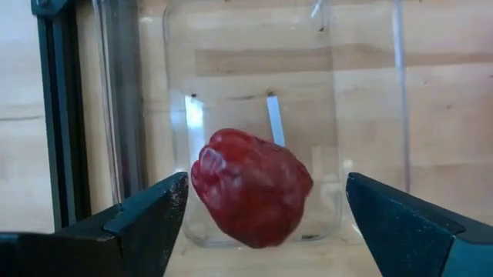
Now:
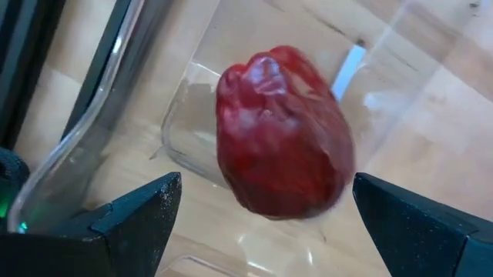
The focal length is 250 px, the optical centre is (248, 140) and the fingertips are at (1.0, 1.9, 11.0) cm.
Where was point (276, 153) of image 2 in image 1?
[242, 204]
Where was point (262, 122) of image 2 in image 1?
[224, 190]
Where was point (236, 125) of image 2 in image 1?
[213, 201]
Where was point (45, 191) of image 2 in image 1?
out of view
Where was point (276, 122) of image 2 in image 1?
[231, 185]
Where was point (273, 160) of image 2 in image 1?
[243, 209]
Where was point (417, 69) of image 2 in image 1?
[321, 83]
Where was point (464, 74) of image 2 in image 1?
[355, 65]
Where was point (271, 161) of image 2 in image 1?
[243, 210]
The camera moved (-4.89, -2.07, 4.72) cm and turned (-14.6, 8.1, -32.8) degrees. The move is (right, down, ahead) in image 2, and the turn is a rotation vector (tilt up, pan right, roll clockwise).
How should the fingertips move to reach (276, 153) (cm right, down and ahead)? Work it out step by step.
Match in image 1: (242, 204)
Lens distortion: small
Without the rotation = (242, 204) rotated by (14.6, -8.1, 32.8) degrees = (193, 120)
Disparity in x = 193 − 276 = -83 px
Pixels from centre = 193 − 248 = -55 px
Depth = (focal length × move right − pixels from centre × move ahead) ÷ disparity = (250 × (-4.89) − (-55) × 4.72) ÷ (-83) = (-1222.5 − (-259.6)) ÷ (-83) = -962.9 ÷ (-83) = 11.6 cm
Right of the camera = (x − centre x) × depth ÷ focal length = (276 − 248) × 11.6 ÷ 250 = 1.3 cm
Down from the camera = (y − centre y) × depth ÷ focal length = (153 − 140) × 11.6 ÷ 250 = 0.6 cm
Offset = (right, down, depth) − fingertips = (1.3, 0.6, 11.6) − (1.0, 1.9, 11.0) = (0.3, -1.3, 0.6) cm
Between the fingers? maybe
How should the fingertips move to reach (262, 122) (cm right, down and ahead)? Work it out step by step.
Match in image 1: (224, 190)
Lens distortion: small
Without the rotation = (224, 190) rotated by (14.6, -8.1, 32.8) degrees = (184, 98)
Disparity in x = 184 − 262 = -78 px
Pixels from centre = 184 − 248 = -64 px
Depth = (focal length × move right − pixels from centre × move ahead) ÷ disparity = (250 × (-4.89) − (-64) × 4.72) ÷ (-78) = (-1222.5 − (-302.08)) ÷ (-78) = -920.42 ÷ (-78) = 11.8 cm
Right of the camera = (x − centre x) × depth ÷ focal length = (262 − 248) × 11.8 ÷ 250 = 0.7 cm
Down from the camera = (y − centre y) × depth ÷ focal length = (122 − 140) × 11.8 ÷ 250 = -0.8 cm
Offset = (right, down, depth) − fingertips = (0.7, -0.8, 11.8) − (1.0, 1.9, 11.0) = (-0.3, -2.7, 0.8) cm
Between the fingers? no
